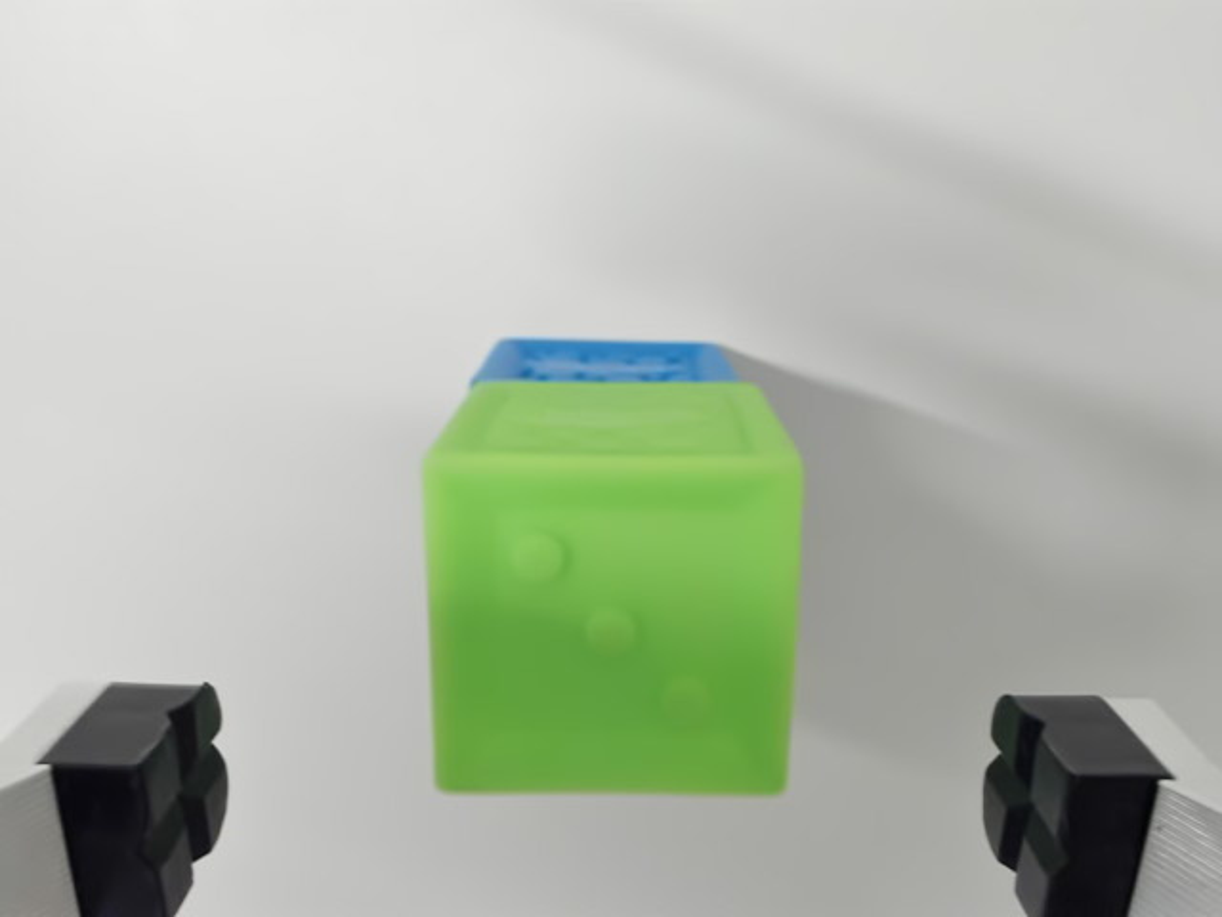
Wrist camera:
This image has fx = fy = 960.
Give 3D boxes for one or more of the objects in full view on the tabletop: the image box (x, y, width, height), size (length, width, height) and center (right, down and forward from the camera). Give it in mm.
- green cube block: [424, 382, 378, 411], [54, 52, 103], [1, 10, 188] mm

